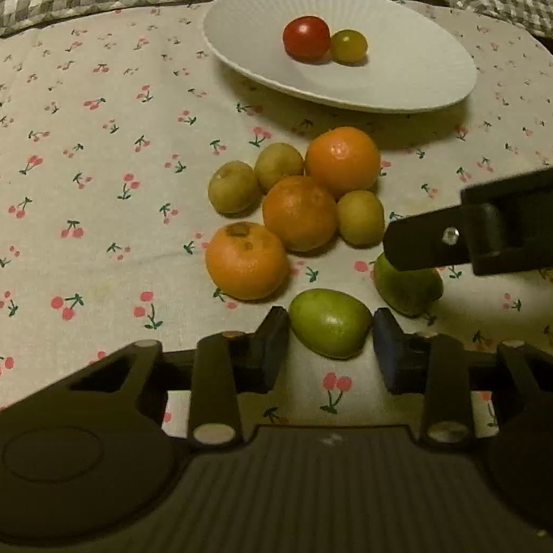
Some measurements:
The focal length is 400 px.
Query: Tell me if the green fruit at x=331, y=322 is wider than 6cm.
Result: no
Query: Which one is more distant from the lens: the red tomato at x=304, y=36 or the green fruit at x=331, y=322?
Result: the red tomato
